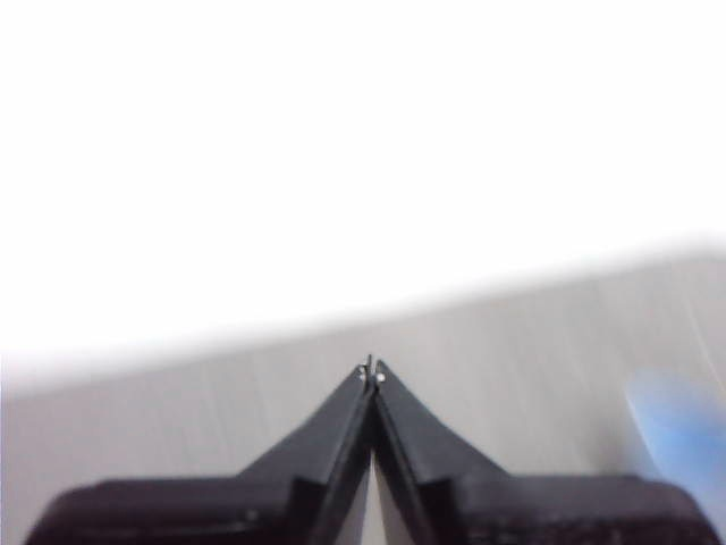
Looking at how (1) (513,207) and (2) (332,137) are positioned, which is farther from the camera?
(1) (513,207)

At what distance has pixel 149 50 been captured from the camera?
0.628m

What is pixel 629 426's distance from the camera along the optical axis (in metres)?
0.586

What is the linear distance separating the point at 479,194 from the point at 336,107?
27.9 cm

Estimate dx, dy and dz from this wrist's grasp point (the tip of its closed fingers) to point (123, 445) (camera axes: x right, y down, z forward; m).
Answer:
(-0.274, 0.164, 0.439)

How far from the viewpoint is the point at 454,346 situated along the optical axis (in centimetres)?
72.7

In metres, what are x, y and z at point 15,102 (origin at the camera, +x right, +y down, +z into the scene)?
(-0.420, -0.201, 0.607)

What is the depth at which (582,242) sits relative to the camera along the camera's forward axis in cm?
94.4

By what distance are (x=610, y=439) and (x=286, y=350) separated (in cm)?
42.1

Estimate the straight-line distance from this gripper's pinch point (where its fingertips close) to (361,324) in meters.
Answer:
0.653

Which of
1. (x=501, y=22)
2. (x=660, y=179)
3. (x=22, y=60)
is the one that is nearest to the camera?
(x=22, y=60)

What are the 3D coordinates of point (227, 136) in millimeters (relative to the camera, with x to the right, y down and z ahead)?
(-194, -184, 696)

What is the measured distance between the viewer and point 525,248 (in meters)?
0.918

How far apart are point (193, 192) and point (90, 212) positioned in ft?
0.431

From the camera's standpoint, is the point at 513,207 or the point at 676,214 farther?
the point at 676,214

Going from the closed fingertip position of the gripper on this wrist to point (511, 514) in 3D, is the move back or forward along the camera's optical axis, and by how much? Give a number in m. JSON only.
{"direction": "back", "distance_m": 0.080}

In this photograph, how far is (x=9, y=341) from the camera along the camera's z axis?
702 mm

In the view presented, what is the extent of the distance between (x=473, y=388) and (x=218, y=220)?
1.376ft

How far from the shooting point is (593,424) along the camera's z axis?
59.1 centimetres

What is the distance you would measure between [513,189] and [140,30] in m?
0.589

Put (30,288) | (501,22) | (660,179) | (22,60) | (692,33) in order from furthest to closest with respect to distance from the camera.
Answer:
(660,179) → (692,33) → (501,22) → (30,288) → (22,60)

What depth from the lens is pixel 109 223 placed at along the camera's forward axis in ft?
2.263

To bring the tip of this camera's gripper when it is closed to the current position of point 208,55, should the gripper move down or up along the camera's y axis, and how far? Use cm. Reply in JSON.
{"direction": "up", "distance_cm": 30.1}

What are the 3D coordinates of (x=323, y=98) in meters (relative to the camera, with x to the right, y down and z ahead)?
(-0.066, -0.242, 0.715)

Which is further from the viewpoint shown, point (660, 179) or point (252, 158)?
point (660, 179)

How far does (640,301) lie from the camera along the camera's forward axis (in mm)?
822

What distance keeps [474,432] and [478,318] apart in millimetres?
237
